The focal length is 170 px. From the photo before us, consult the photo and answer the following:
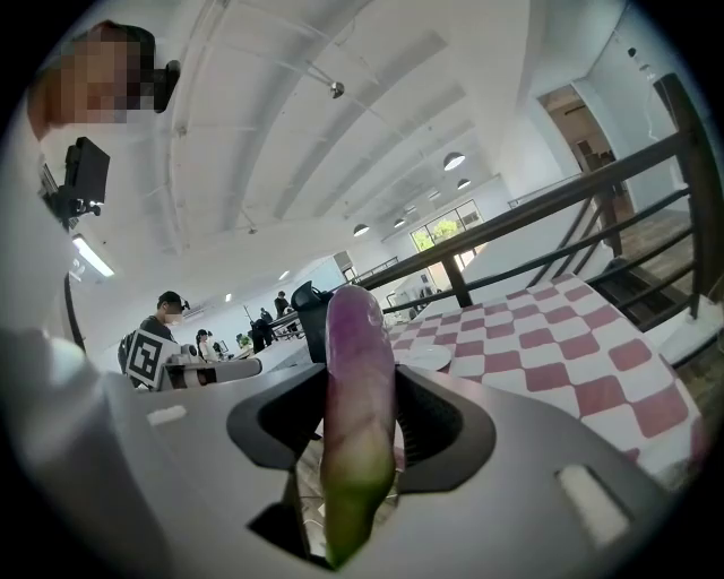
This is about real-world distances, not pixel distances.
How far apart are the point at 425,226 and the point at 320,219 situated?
12.852 feet

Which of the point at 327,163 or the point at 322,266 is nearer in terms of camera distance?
the point at 327,163

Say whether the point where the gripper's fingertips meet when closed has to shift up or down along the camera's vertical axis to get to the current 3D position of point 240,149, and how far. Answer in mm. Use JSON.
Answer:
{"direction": "up", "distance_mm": 2330}

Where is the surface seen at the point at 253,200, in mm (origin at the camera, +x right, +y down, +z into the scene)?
(-2537, -1974, 3455)

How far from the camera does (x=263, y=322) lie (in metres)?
2.530

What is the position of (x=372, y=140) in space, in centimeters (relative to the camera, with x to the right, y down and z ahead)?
(28.3, -336.6, 333.8)

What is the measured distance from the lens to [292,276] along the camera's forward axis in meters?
5.749

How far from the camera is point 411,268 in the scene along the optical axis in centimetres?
83.7

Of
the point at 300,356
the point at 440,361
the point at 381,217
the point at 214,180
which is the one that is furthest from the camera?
the point at 381,217

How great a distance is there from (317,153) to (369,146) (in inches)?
51.19

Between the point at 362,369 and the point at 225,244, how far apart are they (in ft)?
17.986

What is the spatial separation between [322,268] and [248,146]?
4.267m

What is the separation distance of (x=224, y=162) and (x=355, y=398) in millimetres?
3815

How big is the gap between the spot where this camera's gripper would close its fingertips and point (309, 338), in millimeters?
1294

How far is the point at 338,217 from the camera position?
603.0 centimetres

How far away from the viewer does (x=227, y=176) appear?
2445 millimetres

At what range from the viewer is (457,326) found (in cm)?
57.2

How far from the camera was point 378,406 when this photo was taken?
75 mm

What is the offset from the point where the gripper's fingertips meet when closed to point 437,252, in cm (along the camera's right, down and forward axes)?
(35.3, -19.3, 62.5)

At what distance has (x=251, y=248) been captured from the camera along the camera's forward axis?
14.556 feet

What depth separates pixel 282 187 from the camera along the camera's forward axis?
11.842 feet

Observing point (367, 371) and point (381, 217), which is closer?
point (367, 371)

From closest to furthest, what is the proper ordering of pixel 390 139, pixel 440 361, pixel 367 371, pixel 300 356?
1. pixel 367 371
2. pixel 440 361
3. pixel 300 356
4. pixel 390 139

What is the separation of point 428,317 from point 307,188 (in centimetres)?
452.1

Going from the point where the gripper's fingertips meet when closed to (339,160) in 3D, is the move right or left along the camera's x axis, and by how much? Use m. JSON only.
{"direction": "left", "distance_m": 0.489}

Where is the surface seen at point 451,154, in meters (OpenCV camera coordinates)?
(1.949, -2.768, 2.889)
